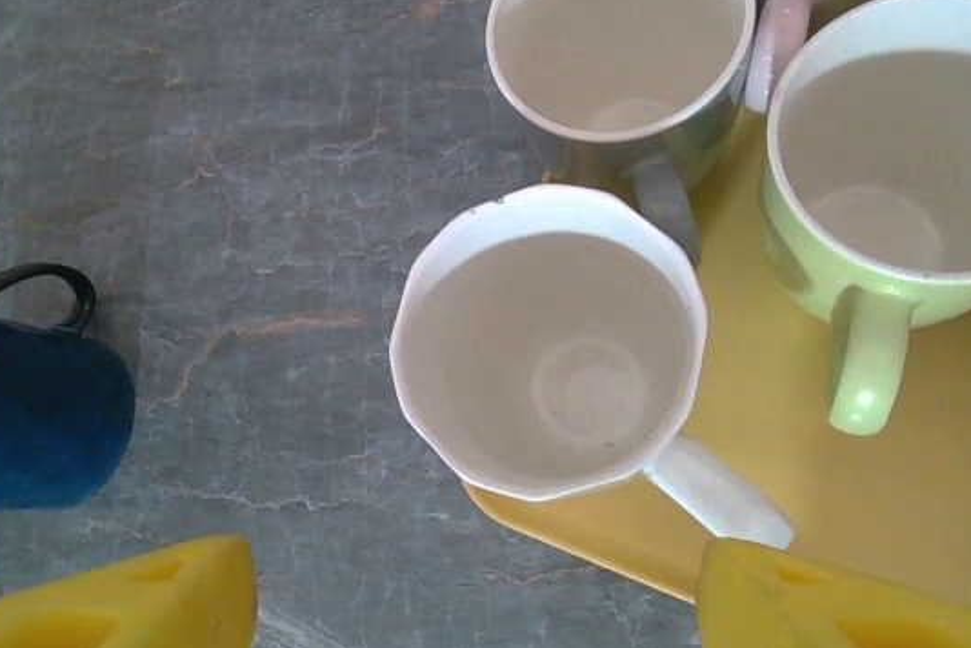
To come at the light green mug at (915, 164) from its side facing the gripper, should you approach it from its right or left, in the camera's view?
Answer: Left
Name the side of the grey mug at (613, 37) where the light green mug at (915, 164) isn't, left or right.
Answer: Left
